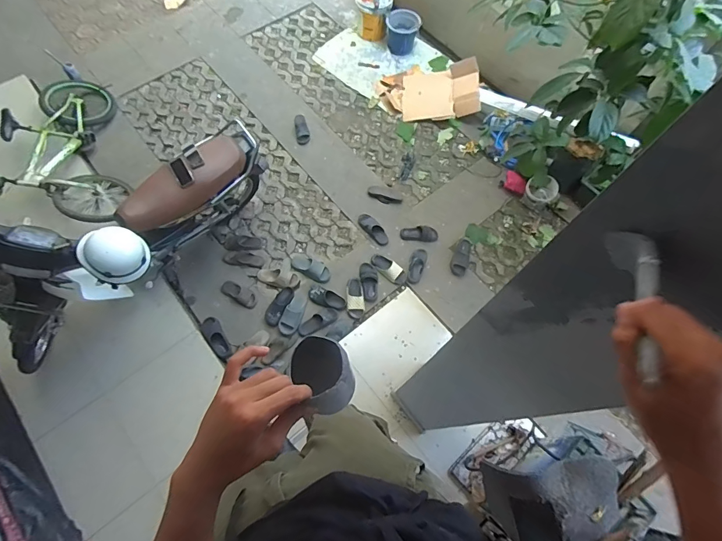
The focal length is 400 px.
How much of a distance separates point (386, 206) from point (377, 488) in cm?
229.8

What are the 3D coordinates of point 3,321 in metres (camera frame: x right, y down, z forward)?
(-1.558, 0.224, 1.730)

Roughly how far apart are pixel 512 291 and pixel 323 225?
206.9cm

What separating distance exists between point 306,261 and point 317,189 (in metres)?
0.551

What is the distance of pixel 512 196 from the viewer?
273.7 cm

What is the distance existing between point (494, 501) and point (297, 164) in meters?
2.316

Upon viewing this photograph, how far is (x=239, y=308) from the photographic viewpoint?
7.783ft

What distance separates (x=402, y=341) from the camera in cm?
231.7

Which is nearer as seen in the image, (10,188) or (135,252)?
(135,252)

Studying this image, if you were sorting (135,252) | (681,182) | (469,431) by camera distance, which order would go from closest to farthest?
(681,182) → (135,252) → (469,431)

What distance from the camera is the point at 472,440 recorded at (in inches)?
82.59

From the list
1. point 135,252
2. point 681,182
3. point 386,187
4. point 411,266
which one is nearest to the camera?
point 681,182

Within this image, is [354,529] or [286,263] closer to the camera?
[354,529]

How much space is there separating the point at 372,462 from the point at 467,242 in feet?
6.969

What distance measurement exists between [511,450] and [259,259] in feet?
5.930

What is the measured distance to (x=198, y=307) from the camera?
236.5 centimetres

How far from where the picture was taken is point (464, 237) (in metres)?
2.599

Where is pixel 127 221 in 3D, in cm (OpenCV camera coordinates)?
(-108.7, -22.7, 185.1)

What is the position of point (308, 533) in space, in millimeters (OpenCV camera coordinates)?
(-61, 309, 467)

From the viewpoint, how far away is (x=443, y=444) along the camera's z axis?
2.117 meters

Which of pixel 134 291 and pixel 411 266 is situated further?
pixel 411 266

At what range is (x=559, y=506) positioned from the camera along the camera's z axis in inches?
58.83

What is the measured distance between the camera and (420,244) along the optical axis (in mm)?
2569
